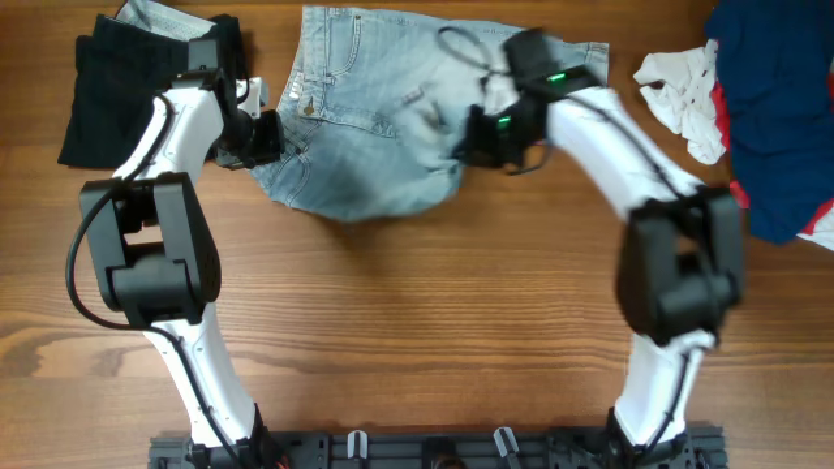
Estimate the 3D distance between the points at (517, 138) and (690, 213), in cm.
27.9
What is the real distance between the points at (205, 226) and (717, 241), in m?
0.45
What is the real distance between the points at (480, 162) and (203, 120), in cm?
36.5
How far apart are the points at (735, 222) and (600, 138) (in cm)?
14.4
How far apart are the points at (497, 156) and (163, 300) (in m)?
0.46
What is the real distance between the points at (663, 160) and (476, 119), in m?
0.31
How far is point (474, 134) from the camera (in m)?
0.79
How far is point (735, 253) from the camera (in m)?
0.51
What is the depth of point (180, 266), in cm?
53.0
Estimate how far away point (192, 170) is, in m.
0.59
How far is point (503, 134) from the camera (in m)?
0.77
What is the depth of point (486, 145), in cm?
79.7
